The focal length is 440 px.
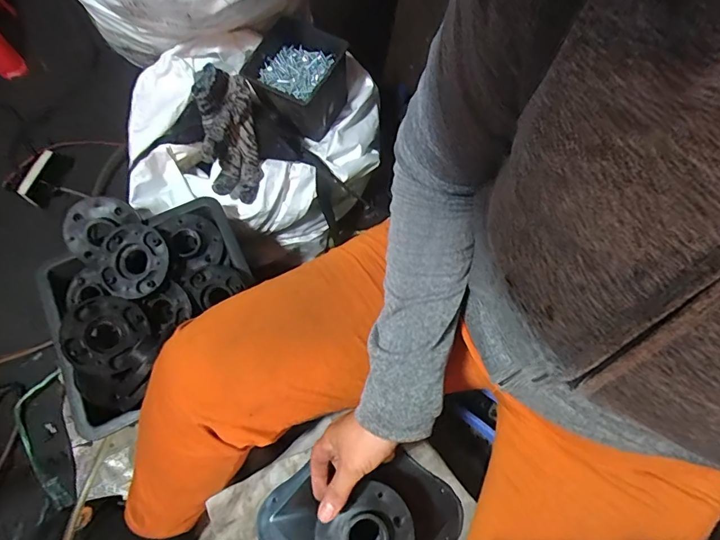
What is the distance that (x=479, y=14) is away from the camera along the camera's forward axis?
218 millimetres

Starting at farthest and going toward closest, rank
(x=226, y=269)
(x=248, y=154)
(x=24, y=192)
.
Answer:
(x=24, y=192) > (x=248, y=154) > (x=226, y=269)

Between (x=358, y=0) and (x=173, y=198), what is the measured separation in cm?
74.5

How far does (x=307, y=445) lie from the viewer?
1.726ft

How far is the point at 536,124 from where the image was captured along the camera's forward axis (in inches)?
7.85

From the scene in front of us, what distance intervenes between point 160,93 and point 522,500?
2.579 feet

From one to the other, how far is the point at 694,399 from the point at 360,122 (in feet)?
2.210

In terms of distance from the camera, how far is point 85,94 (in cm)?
102.8

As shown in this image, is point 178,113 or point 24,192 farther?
point 24,192

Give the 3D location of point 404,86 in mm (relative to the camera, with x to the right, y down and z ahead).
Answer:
(93, -382, 925)

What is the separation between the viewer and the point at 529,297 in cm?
26.1

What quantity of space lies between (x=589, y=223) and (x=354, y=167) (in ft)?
1.909

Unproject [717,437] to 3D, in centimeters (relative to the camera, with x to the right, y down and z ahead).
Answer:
(17.1, 8.0, 21.2)

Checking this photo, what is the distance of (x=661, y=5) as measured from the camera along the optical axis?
15.7 cm

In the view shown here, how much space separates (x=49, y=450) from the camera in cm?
74.8

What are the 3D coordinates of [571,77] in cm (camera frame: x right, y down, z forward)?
(8.6, -7.8, 18.0)

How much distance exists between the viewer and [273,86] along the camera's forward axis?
0.693m

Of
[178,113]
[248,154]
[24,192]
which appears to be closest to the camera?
[248,154]

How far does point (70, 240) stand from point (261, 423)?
396mm

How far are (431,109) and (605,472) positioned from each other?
361 mm

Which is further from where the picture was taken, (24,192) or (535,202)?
(24,192)

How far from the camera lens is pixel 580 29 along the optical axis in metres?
0.172

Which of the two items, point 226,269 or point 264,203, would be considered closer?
point 226,269
